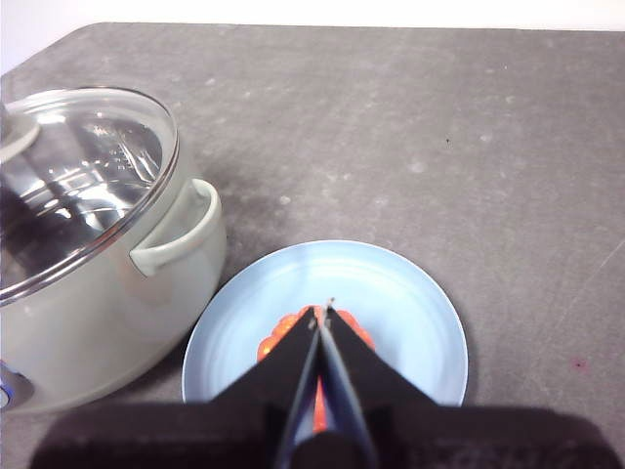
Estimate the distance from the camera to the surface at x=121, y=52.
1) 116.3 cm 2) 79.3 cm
2) 79.3 cm
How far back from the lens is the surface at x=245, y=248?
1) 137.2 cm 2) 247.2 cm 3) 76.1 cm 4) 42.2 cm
4) 42.2 cm
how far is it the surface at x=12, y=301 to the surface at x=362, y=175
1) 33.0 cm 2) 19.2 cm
1) 33.0 cm
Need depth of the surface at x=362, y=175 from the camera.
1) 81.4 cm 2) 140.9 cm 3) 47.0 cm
3) 47.0 cm
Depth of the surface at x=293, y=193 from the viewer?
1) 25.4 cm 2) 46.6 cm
2) 46.6 cm
